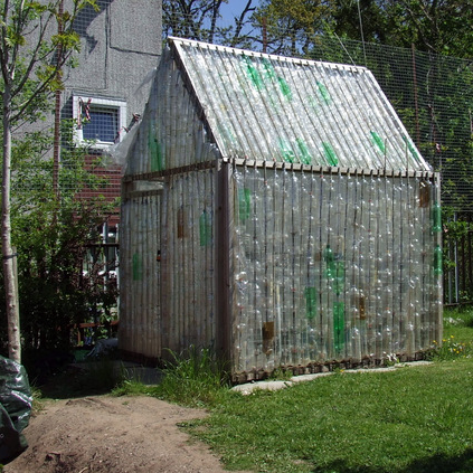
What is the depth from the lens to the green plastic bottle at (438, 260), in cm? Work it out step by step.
Opposite edges: (437, 245), (437, 275)
Actual size across the view ~ 35.7 cm
Apparent size = 275 - 245 = 30 px
Focal length ~ 720 px
Distance = focal length * actual size / apparent size = 720 * 35.7 / 30 = 856.8 cm
